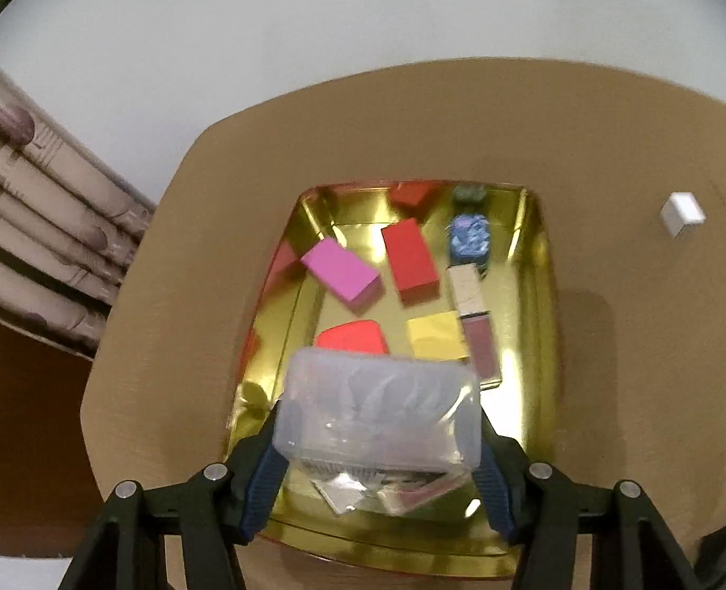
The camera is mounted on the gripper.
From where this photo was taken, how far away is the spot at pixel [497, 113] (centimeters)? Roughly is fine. ~30 centimeters
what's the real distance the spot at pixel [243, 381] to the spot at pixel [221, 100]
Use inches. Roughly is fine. ~19 inches
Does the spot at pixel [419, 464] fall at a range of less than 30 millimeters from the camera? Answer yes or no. No
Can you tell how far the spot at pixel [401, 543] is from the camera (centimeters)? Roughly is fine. ~15 centimeters
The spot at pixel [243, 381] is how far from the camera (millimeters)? ~201 millimeters
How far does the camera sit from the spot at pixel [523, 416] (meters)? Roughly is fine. ~0.18 meters
